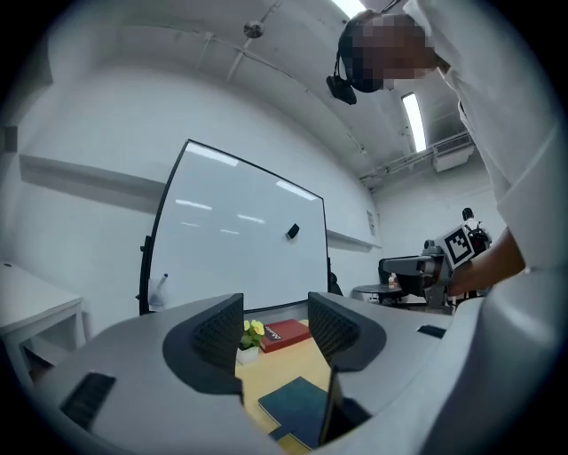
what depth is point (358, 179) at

Approximately 2.988 metres.

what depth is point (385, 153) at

Approximately 2.403 metres.

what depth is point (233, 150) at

Approximately 0.999 metres.

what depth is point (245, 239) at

Approximately 0.723 metres.

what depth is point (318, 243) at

Approximately 1.108 metres.

